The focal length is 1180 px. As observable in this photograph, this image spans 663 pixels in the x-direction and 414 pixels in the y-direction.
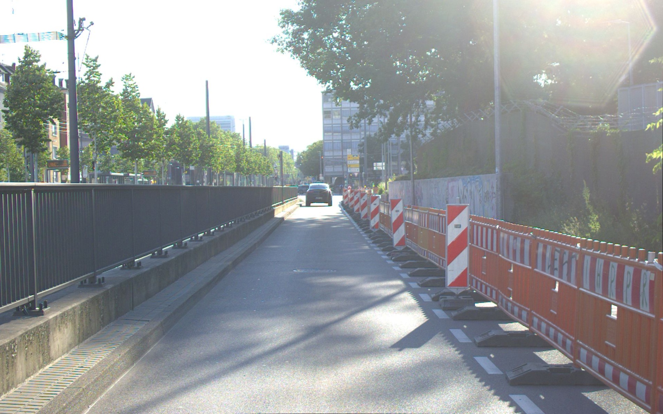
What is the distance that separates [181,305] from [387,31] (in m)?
36.9

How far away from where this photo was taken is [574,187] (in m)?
29.8

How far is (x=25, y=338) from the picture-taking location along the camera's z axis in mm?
7970

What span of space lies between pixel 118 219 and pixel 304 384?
4.15m

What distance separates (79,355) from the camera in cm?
961

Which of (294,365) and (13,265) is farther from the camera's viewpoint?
(294,365)

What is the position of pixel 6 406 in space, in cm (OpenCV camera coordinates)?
(-203, 127, 746)

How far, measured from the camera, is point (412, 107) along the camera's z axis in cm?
5274

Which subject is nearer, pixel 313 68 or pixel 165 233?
pixel 165 233

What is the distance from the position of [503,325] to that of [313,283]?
586 cm

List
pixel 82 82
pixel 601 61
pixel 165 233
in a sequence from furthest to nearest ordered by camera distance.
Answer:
1. pixel 601 61
2. pixel 82 82
3. pixel 165 233

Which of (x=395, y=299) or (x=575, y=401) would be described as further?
(x=395, y=299)

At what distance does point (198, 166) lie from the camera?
255 feet

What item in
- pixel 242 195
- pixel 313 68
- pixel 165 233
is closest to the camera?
pixel 165 233

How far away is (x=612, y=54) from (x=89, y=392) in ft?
212

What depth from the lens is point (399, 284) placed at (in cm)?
1864

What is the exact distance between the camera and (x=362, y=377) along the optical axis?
31.7 ft

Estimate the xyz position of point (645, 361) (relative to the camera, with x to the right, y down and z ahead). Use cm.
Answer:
(198, 98, 739)

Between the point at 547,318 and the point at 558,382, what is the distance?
2010 mm

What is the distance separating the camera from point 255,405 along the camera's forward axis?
842cm

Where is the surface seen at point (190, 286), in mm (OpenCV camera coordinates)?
(-1953, 1161, 16599)

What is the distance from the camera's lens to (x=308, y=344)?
11.6 m

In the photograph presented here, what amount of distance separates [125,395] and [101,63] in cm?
4013
